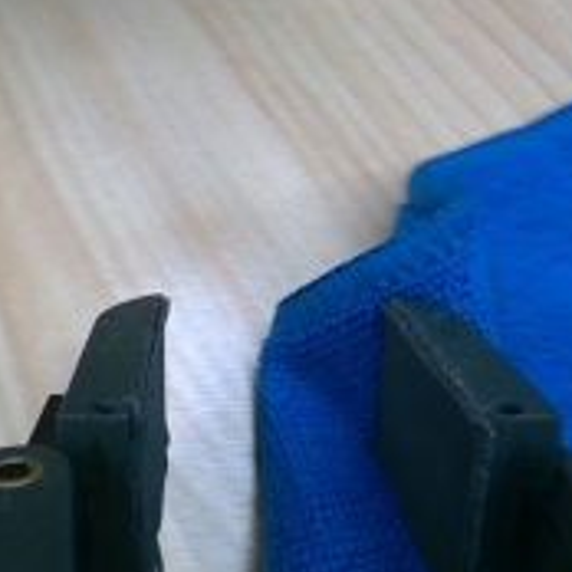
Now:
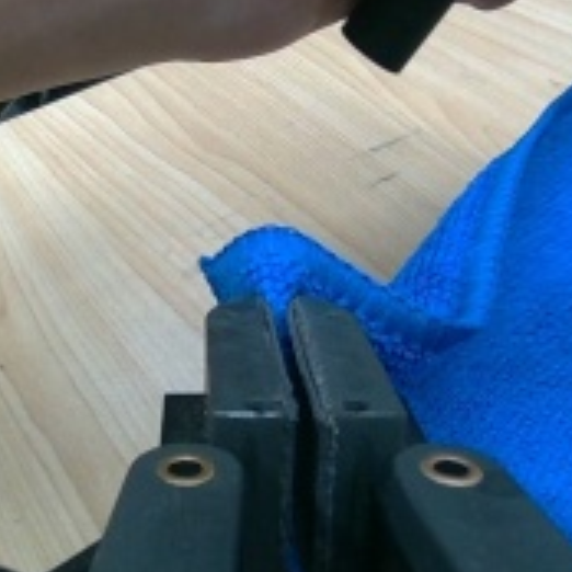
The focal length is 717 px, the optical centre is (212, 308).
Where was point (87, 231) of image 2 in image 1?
out of view
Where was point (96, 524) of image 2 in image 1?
out of view
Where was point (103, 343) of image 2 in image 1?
[45, 5]
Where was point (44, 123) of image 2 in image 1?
out of view
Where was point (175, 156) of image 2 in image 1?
out of view
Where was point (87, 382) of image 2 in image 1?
[9, 57]
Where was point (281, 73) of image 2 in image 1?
out of view
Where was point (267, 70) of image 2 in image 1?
out of view
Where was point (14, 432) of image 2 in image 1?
out of view
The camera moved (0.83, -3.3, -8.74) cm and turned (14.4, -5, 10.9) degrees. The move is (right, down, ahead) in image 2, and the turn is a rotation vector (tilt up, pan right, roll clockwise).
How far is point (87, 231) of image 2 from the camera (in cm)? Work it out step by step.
Match in image 1: out of view, so can't triangulate
Depth by eye ≈ 31.5 cm
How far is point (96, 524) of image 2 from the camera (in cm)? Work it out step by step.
Match in image 1: out of view, so can't triangulate
Depth by eye ≈ 21.8 cm
